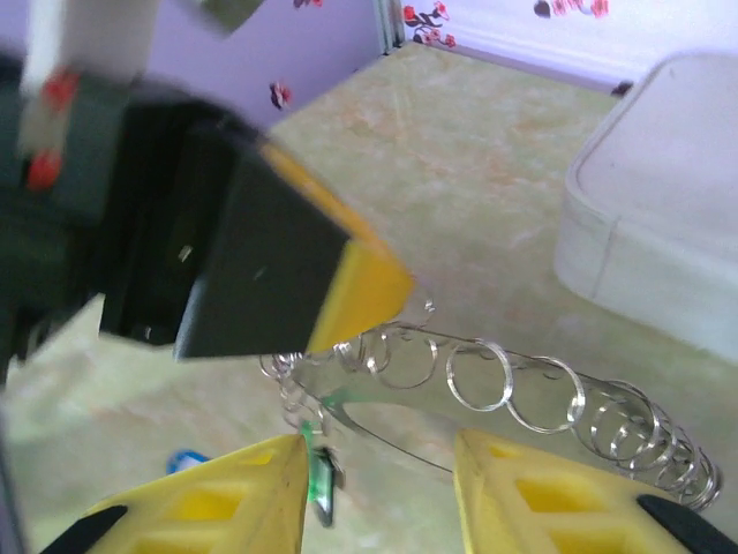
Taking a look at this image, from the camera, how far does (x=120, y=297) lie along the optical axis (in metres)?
0.12

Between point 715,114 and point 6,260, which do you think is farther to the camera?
point 715,114

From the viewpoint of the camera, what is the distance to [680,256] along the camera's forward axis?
27.5 cm

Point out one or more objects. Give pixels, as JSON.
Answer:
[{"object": "green key", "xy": [321, 483]}]

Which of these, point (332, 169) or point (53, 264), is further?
point (332, 169)

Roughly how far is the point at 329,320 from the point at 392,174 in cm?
41.0

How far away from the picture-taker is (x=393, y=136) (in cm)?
55.8

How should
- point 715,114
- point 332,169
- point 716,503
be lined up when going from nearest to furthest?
point 716,503 → point 715,114 → point 332,169

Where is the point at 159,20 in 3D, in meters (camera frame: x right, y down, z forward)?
(-0.267, -0.323, 0.557)

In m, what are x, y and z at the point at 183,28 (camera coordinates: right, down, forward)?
(-0.245, -0.325, 0.579)

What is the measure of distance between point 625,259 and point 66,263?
319 millimetres

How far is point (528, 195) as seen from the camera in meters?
0.45

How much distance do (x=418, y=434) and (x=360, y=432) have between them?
0.138 ft

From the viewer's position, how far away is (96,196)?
8.2 cm

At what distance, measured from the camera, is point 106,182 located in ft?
0.27

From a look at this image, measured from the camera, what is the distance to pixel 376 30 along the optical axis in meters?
0.77

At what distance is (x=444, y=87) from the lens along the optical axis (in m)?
0.61

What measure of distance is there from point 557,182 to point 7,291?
459mm
